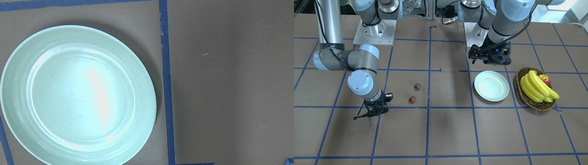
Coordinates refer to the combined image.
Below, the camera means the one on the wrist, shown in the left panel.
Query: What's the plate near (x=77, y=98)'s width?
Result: approx. 0.197 meters
